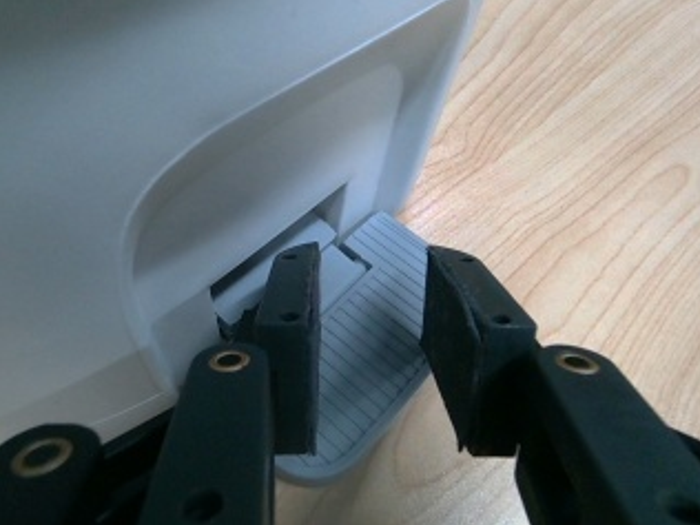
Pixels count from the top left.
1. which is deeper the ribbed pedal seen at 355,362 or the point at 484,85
the point at 484,85
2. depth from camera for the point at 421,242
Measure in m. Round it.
0.12 metres
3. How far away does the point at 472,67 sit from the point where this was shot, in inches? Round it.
8 inches
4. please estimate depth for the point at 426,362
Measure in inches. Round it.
4 inches
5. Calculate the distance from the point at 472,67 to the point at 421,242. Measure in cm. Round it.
11 centimetres
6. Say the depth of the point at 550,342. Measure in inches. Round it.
5 inches
